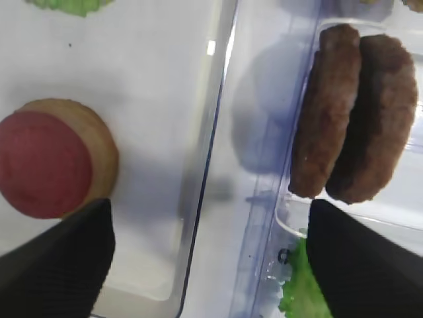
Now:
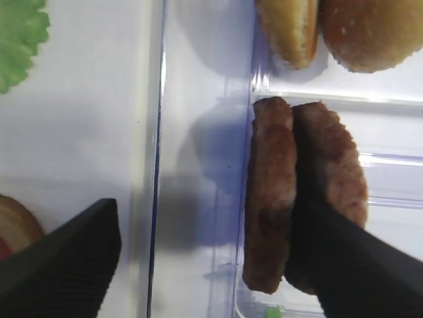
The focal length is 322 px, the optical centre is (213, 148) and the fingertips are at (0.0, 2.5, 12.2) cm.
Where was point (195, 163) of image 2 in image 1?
[252, 94]
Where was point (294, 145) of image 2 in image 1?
[360, 57]
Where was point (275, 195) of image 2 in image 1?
[338, 95]
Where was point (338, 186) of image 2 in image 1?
[392, 91]
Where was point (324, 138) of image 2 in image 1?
[386, 55]
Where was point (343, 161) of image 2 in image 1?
[399, 73]
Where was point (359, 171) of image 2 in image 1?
[413, 81]
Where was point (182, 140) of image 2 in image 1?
[242, 72]
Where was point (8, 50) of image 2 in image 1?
out of view
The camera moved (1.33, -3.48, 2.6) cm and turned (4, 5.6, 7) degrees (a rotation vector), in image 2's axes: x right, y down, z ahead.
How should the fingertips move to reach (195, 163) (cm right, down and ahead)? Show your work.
Same point in image 1: (252, 94)
Lens distortion: small
Without the rotation = (252, 94) rotated by (-4, -5.6, -7) degrees = (215, 115)
Shift in y = 115 - 163 = -48 px
Pixels from centre = 115 - 148 = -33 px
Depth = (focal length * move down - pixels from centre * move ahead) / shift = (322 * (-3.48) - (-33) * 2.6) / (-48) = (-1120.56 - (-85.8)) / (-48) = -1034.76 / (-48) = 21.6 cm
Right of the camera = (x - centre x) * depth / focal length = (195 - 213) * 21.6 / 322 = -1.2 cm
Down from the camera = (y - centre y) * depth / focal length = (163 - 148) * 21.6 / 322 = 1.0 cm
From the fingertips = (right, down, depth) - fingertips = (-1.2, 1.0, 21.6) - (0.0, 2.5, 12.2) = (-1.2, -1.5, 9.4) cm
Between the fingers? no
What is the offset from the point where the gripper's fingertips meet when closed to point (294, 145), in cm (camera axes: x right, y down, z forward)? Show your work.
Same point in image 1: (360, 57)
Lens distortion: small
Without the rotation = (360, 57) rotated by (-4, -5.6, -7) degrees = (311, 69)
Shift in y = 69 - 145 = -76 px
Pixels from centre = 69 - 148 = -79 px
Depth = (focal length * move down - pixels from centre * move ahead) / shift = (322 * (-3.48) - (-79) * 2.6) / (-76) = (-1120.56 - (-205.4)) / (-76) = -915.16 / (-76) = 12.0 cm
Right of the camera = (x - centre x) * depth / focal length = (294 - 213) * 12.0 / 322 = 3.0 cm
Down from the camera = (y - centre y) * depth / focal length = (145 - 148) * 12.0 / 322 = -0.1 cm
From the fingertips = (right, down, depth) - fingertips = (3.0, -0.1, 12.0) - (0.0, 2.5, 12.2) = (3.0, -2.6, -0.2) cm
Between the fingers? no
